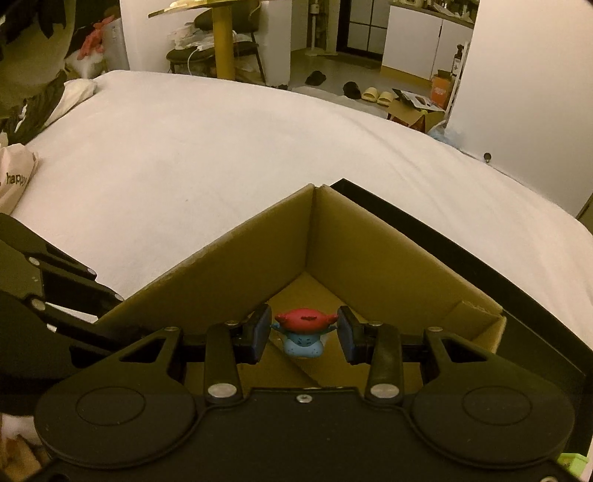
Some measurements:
farther one between the spot at pixel x=334, y=53 and the spot at pixel x=71, y=182: The spot at pixel x=334, y=53
yellow-legged table position in the image: x=222, y=37
